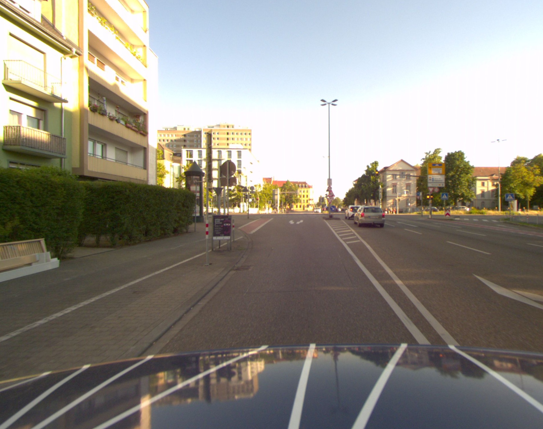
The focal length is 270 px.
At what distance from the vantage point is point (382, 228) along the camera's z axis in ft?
54.8

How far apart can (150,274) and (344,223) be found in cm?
1597

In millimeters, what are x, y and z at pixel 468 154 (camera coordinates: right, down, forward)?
(52269, -15806, 63593)

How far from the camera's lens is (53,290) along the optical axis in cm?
619

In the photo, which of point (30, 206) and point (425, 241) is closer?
point (30, 206)

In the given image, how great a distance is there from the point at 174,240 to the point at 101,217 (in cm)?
365

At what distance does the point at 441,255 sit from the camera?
7623 millimetres

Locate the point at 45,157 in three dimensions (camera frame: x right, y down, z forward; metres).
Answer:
(-11.03, -2.88, 15.51)

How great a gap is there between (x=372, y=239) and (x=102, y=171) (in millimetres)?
17251

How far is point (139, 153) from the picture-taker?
2416cm

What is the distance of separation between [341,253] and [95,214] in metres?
8.61

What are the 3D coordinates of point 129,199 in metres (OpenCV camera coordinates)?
(-5.00, -0.57, 10.82)

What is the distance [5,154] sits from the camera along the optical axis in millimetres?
14427

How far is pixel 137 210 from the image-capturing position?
11.3 metres

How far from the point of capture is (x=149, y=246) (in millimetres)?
11960

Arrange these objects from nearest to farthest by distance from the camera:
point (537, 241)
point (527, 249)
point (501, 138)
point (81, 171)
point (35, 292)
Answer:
point (35, 292) < point (527, 249) < point (537, 241) < point (81, 171) < point (501, 138)

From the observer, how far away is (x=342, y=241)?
1136cm

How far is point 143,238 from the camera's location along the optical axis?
1217cm

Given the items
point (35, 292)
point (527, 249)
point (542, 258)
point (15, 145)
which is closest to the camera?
point (35, 292)

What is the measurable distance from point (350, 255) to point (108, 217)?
8.48m

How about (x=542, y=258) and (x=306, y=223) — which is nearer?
(x=542, y=258)

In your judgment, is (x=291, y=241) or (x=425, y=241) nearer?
(x=425, y=241)

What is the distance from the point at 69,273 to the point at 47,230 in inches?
49.8
